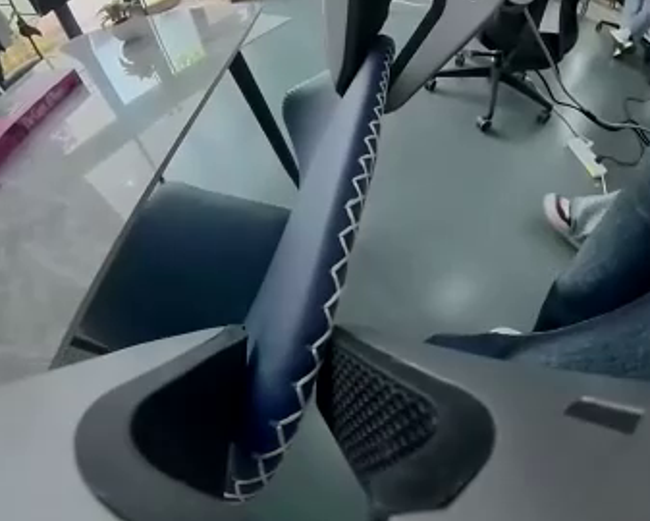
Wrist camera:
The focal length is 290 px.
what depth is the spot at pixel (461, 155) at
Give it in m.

1.24 meters

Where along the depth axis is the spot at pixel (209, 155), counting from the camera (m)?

1.28 meters

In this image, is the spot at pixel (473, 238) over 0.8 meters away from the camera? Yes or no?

yes

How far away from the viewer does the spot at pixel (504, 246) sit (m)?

1.06 meters

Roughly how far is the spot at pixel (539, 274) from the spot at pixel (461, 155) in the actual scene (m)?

0.60 meters

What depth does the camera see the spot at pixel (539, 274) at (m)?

1.00 meters

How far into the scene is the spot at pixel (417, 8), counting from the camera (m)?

2.02 meters

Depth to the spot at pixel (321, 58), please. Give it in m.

1.64 meters

